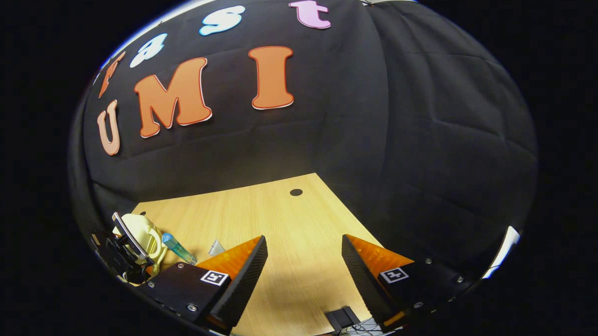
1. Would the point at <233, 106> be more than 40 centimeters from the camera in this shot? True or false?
true
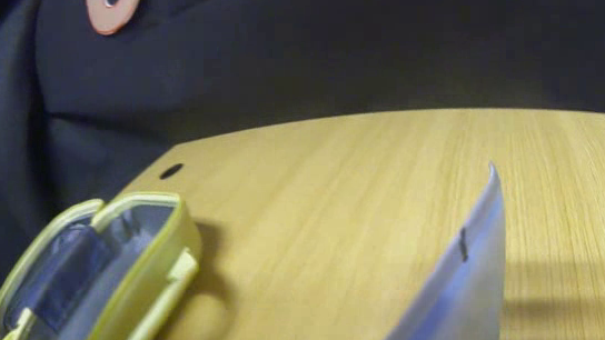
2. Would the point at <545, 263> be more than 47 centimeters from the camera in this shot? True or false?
false
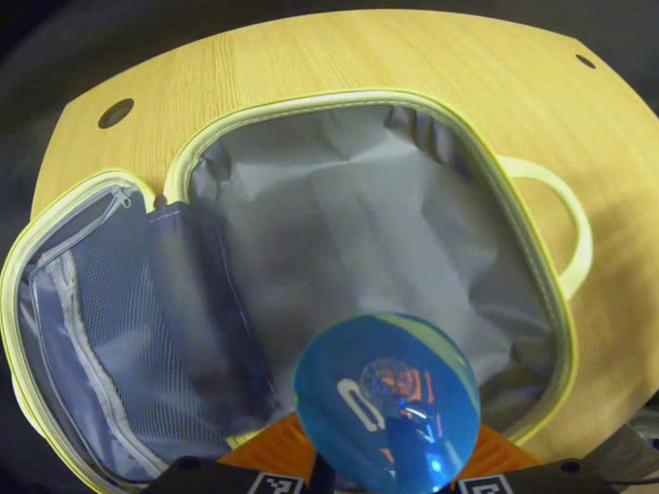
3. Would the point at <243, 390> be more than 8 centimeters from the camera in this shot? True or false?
true
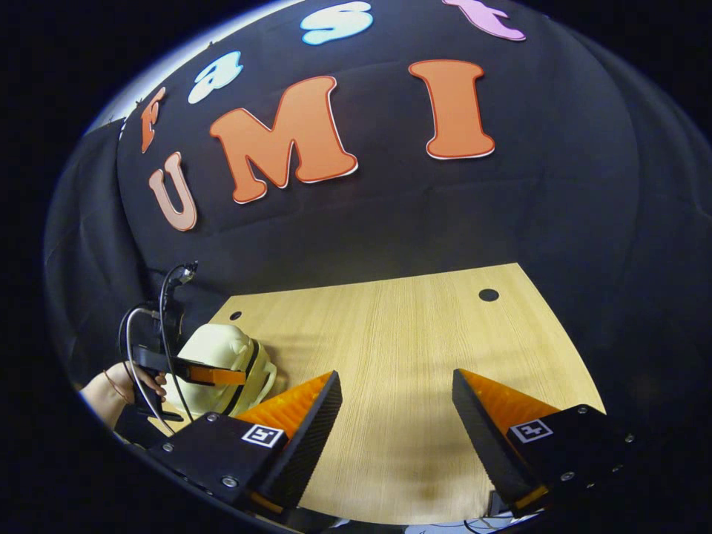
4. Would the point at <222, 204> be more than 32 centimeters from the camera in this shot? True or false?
true
